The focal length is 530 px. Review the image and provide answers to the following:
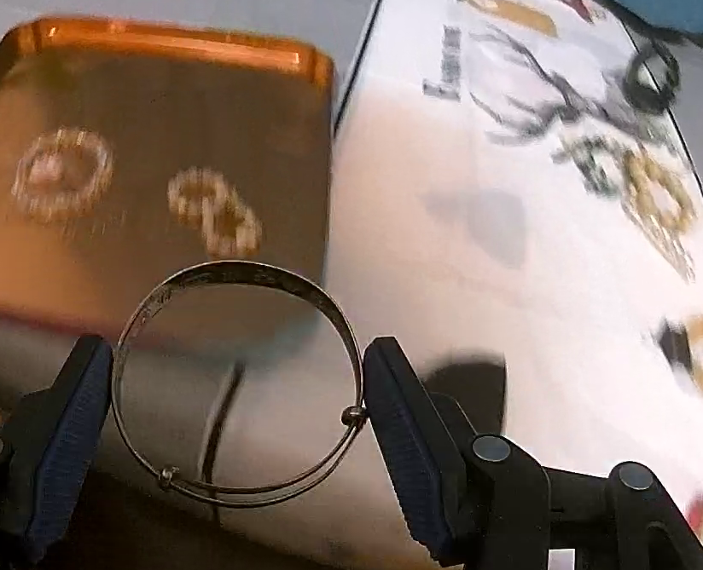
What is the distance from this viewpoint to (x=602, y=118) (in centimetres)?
40.6

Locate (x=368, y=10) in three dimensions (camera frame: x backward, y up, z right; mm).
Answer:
(-432, 245, 24)

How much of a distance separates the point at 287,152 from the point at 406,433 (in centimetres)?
23.9

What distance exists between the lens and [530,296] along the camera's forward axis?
0.912 feet

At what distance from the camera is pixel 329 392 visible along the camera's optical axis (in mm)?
226

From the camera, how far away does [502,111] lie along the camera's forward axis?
0.376 meters

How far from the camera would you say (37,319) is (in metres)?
0.201

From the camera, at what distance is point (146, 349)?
0.214 metres

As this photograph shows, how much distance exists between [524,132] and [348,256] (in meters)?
0.188

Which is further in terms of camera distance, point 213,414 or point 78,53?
point 78,53

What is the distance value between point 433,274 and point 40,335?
195mm

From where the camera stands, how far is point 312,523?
21.0 cm

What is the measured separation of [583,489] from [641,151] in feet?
1.306

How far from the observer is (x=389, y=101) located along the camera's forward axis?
1.156 feet

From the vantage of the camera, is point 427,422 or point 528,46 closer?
point 427,422

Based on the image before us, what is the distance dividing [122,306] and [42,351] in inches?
1.72

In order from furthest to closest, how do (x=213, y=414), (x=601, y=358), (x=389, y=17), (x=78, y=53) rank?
1. (x=389, y=17)
2. (x=78, y=53)
3. (x=601, y=358)
4. (x=213, y=414)

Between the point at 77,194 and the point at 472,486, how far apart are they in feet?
0.834

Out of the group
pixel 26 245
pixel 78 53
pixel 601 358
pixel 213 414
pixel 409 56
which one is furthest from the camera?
pixel 409 56

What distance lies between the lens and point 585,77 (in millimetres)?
442

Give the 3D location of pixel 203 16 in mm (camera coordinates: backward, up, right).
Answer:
(-381, 221, -116)

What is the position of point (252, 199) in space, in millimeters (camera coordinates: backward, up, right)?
(-276, 46, -53)

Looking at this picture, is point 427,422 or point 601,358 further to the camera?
point 601,358
